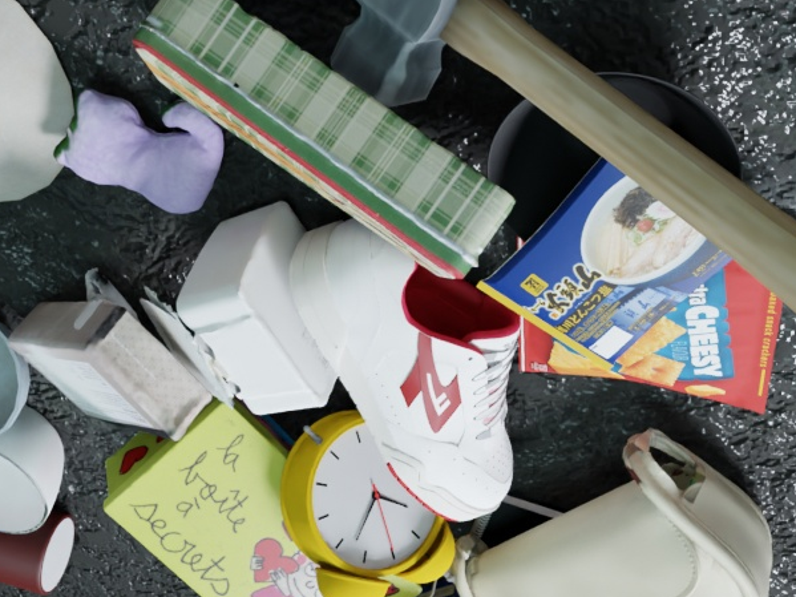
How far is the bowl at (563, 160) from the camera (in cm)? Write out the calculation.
Endpoints: (489, 178), (713, 110)
True span ≈ 12.2 cm
Span in pixels = √((713 - 489)² + (178 - 110)²) = 234 px
Focal length ≈ 1220 px
Distance from the camera = focal length · true span / span in pixels = 1220 · 12.2 / 234 = 63.6 cm
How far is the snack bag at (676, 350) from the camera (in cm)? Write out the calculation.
Endpoints: (526, 318), (774, 361)
True span ≈ 14.5 cm
Span in pixels = √((774 - 526)² + (361 - 318)²) = 252 px
Distance from the camera = focal length · true span / span in pixels = 1220 · 14.5 / 252 = 70.2 cm
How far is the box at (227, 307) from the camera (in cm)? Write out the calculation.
Endpoints: (231, 217), (274, 414)
True span ≈ 13.0 cm
Span in pixels = √((274 - 231)² + (414 - 217)²) = 202 px
Distance from the camera = focal length · true span / span in pixels = 1220 · 13.0 / 202 = 78.5 cm
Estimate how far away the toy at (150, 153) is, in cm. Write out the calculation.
Endpoints: (75, 117), (218, 173)
True span ≈ 9.4 cm
Span in pixels = √((218 - 75)² + (173 - 117)²) = 154 px
Distance from the camera = focal length · true span / span in pixels = 1220 · 9.4 / 154 = 74.5 cm
